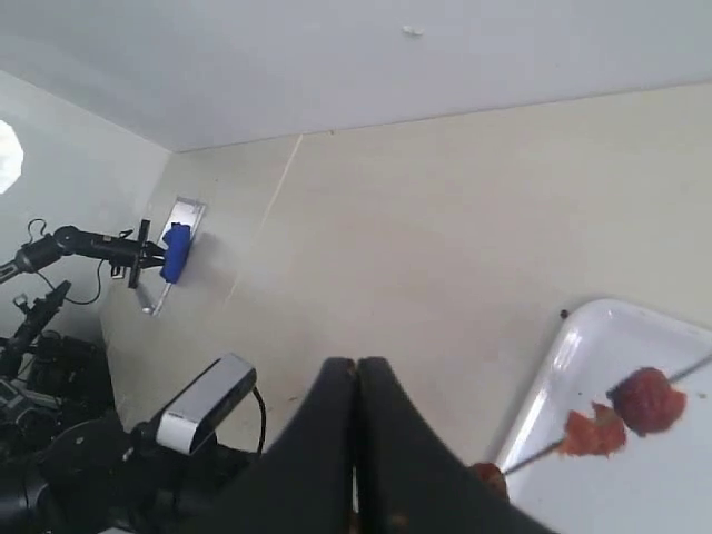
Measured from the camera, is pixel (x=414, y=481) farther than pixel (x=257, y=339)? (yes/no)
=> no
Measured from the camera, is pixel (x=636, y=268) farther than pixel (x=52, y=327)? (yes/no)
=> no
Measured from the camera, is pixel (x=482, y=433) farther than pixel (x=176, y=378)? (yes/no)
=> no
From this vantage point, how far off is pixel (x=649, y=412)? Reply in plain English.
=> Pixel (x=649, y=412) sits about 30.3cm away.
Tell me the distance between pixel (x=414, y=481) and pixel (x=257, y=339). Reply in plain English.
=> Around 73.3cm.
